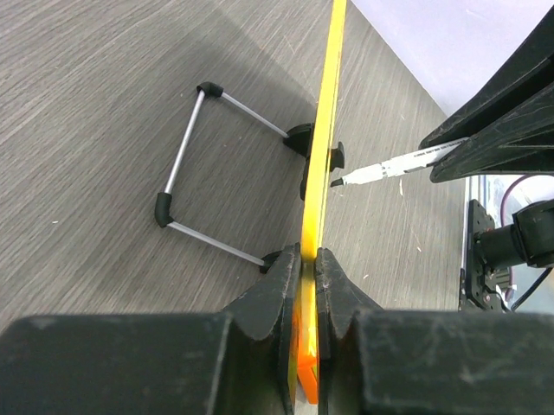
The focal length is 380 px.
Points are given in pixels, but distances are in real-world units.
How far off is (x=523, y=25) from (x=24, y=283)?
745 mm

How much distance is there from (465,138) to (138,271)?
22.5 cm

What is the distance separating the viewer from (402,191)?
1.669 feet

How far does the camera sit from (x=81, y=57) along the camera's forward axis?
0.984ft

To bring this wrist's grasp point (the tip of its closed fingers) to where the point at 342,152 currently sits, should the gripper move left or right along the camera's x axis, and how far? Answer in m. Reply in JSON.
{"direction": "right", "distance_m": 0.060}

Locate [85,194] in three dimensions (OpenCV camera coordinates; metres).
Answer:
(-0.129, -0.009, 0.265)

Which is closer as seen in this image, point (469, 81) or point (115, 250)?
point (115, 250)

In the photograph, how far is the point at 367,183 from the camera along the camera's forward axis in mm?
464

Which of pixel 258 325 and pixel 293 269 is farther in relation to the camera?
pixel 293 269

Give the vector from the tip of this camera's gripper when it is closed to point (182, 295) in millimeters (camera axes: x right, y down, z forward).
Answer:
(-80, 45, 130)

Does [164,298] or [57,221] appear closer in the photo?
[57,221]

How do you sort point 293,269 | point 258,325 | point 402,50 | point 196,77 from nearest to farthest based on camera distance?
point 258,325, point 293,269, point 196,77, point 402,50

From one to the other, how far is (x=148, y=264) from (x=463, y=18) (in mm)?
639

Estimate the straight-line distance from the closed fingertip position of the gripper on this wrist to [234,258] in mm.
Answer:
174

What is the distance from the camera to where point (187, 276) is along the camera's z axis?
0.938ft

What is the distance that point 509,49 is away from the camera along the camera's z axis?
0.617 meters

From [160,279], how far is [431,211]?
41.2cm

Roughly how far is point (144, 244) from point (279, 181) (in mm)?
148

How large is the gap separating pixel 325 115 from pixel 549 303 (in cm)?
78.0

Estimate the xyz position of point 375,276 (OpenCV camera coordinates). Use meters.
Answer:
(0.111, 0.077, 0.411)

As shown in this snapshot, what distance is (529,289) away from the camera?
2.030 ft

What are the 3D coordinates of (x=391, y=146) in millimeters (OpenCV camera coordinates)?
(168, -89, 535)

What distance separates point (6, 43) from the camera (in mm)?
271

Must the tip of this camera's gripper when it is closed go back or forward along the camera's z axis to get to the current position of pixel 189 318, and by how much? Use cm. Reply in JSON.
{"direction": "back", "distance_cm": 11.3}

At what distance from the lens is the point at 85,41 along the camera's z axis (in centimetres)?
30.6

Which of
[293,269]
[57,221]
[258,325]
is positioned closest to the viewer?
[258,325]

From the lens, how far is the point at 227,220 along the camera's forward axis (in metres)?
0.323
